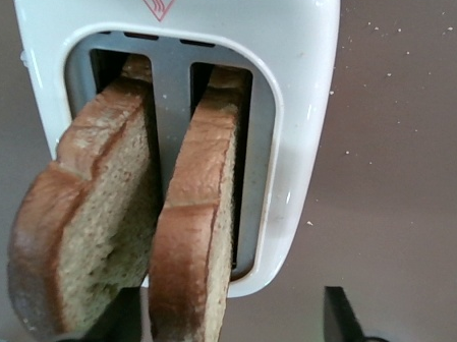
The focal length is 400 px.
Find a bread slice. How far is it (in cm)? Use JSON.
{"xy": [83, 226], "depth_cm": 14.2}
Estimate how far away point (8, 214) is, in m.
0.474
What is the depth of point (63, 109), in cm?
17.1
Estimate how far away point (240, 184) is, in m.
0.196
